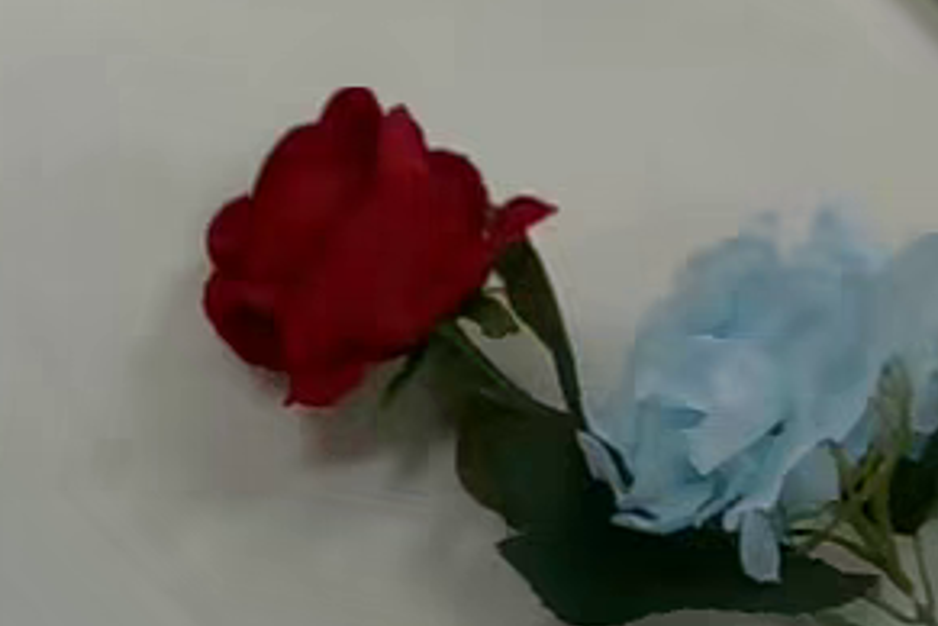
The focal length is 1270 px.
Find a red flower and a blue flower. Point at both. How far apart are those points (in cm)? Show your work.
Red flower: at (349, 240), depth ~ 31.3 cm
Blue flower: at (746, 382), depth ~ 30.7 cm
Offset across the image ~ 10.3 cm
Depth offset = 31.3 - 30.7 = 0.6 cm
Distance = sqrt(offset across the image**2 + depth offset**2) = sqrt(10.3**2 + 0.6**2) = 10.3 cm
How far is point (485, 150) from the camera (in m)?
0.44
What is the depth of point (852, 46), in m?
0.59
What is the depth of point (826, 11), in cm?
60.0
